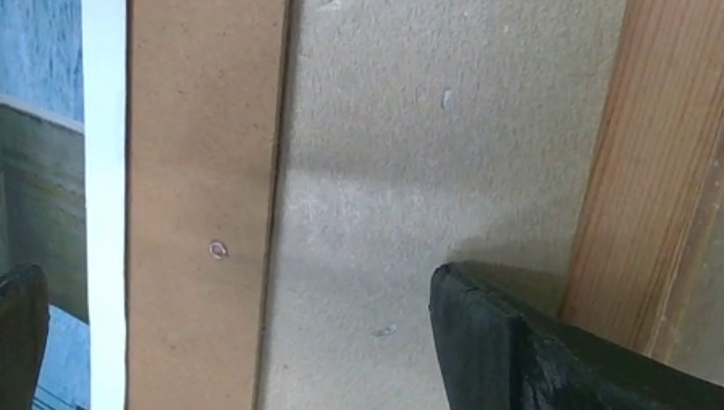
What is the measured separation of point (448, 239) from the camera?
0.148m

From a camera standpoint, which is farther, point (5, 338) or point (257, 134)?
point (257, 134)

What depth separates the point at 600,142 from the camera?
13.0 cm

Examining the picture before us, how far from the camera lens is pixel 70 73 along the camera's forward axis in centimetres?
16.4

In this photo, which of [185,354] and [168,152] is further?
[185,354]

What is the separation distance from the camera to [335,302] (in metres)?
0.165

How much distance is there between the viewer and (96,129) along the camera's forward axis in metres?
0.168

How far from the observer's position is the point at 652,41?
121 mm

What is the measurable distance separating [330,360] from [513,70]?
0.272ft

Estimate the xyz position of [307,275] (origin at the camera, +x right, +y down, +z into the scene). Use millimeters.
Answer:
(-13, 16, 165)

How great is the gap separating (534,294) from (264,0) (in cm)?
7.9

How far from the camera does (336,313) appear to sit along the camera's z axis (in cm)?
16.6

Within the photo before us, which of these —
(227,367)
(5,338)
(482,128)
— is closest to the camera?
(5,338)

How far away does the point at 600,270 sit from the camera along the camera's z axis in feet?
0.457

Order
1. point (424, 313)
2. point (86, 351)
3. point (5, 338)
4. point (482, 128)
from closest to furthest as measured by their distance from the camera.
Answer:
point (5, 338) < point (482, 128) < point (424, 313) < point (86, 351)

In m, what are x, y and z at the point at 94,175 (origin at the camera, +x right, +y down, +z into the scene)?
(-0.070, -0.008, 0.175)

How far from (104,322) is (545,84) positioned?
139 mm

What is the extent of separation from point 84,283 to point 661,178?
0.150 m

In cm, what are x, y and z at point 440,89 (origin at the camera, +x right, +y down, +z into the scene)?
(1.4, -2.2, 13.6)

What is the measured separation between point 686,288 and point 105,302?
0.144 m

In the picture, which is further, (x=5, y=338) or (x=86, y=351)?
(x=86, y=351)

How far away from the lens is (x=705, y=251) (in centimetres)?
13.1

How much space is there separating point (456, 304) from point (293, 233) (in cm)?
4.3
